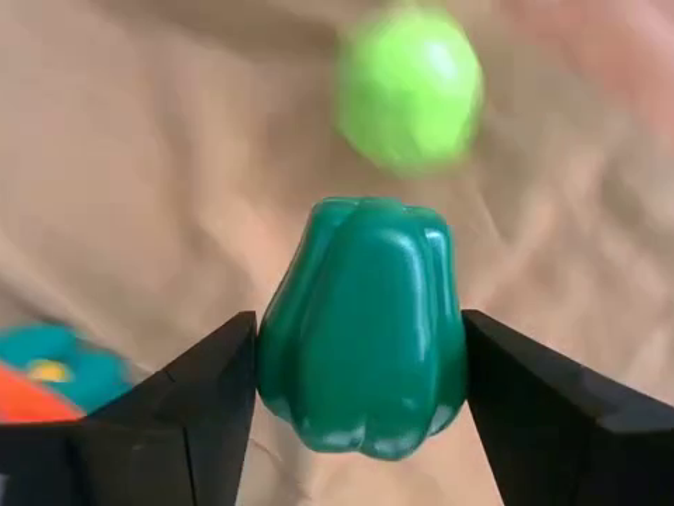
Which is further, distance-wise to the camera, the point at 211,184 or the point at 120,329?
the point at 120,329

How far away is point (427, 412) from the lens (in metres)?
0.089

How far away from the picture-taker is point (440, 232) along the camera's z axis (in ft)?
0.302

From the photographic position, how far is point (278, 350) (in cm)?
9.3

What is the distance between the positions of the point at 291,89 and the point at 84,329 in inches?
6.04

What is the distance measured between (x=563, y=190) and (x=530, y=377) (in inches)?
5.17

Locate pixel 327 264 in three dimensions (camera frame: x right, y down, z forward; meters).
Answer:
(-0.002, 0.002, 0.089)

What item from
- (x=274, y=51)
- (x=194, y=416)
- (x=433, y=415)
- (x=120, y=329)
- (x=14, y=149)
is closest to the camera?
(x=194, y=416)

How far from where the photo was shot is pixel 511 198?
18.6cm

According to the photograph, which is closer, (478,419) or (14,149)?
(478,419)

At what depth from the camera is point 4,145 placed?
0.639 feet

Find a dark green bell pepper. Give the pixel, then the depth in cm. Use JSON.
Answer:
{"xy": [361, 345], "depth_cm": 8.7}

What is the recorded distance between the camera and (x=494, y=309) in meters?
0.202

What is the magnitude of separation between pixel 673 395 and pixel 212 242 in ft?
0.711

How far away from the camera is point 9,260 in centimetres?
21.1

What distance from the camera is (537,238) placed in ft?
0.625

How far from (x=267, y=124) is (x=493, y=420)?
0.139 m

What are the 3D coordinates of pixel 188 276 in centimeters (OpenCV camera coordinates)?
(-6.8, 1.1, 20.6)
